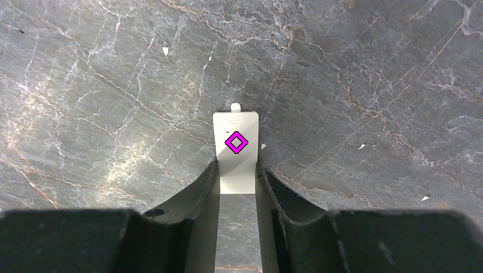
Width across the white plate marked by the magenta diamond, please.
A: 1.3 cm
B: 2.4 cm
B
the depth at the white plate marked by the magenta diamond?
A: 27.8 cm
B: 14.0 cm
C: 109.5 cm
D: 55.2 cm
B
